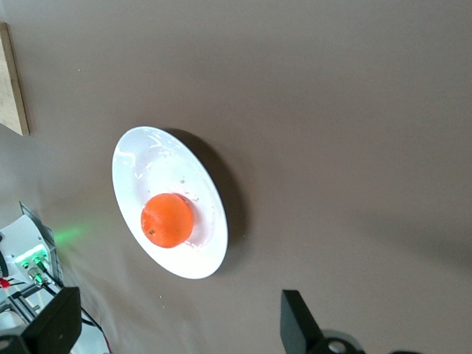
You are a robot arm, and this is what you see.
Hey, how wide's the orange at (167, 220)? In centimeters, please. Best guess: 7.2 cm.
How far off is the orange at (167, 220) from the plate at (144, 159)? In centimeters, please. About 10.2 cm apart.
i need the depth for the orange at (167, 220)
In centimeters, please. 43.4 cm, roughly.
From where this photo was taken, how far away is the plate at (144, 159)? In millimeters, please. About 485 mm from the camera.
